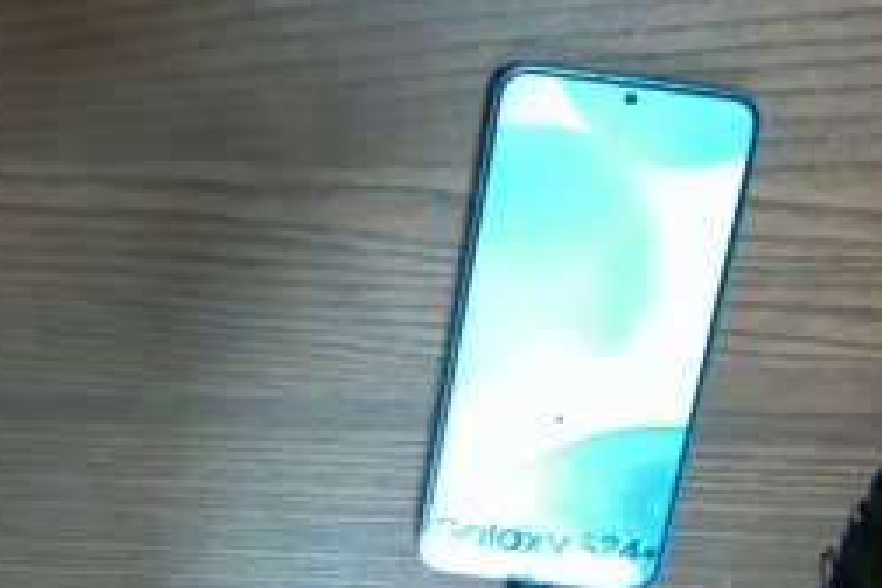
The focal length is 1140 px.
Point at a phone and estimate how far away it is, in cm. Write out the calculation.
Location: (617, 152)
Endpoints: (456, 310), (708, 351)
Apparent size = sqrt((708 - 456)^2 + (351 - 310)^2) = 255 px
Real size: about 7.5 cm
Depth = focal length * real size / apparent size = 1140 * 7.5 / 255 = 33.5 cm
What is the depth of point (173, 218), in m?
0.33
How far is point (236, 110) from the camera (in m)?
0.32
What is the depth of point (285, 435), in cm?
34.8
